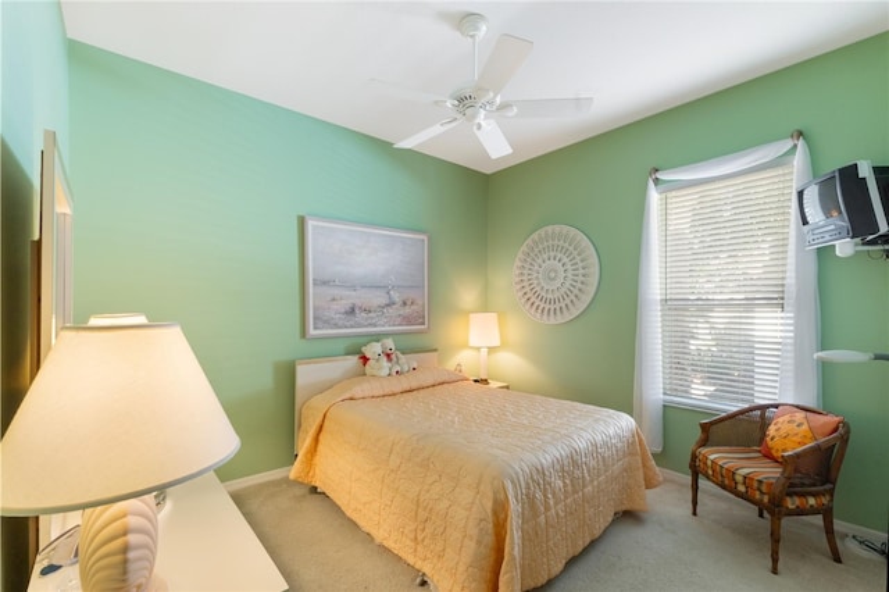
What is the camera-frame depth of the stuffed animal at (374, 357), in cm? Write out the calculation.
Edge pixels: (376, 341), (376, 376)
Actual size parallel to the image plane ≈ 29.1 cm
Size in the image = 376 - 341 = 35 px
Focal length ≈ 390 px
Depth = focal length · actual size / size in the image = 390 · 29.1 / 35 = 324.3 cm
